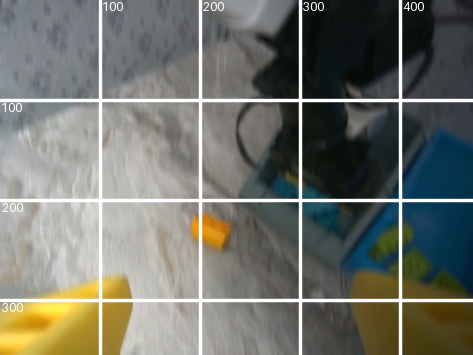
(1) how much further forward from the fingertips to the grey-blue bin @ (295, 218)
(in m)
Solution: 0.234 metres
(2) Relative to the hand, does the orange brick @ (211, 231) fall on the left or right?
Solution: left
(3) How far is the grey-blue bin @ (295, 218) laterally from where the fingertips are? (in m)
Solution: right 0.073 metres
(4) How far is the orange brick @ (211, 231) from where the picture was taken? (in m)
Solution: 0.365 metres
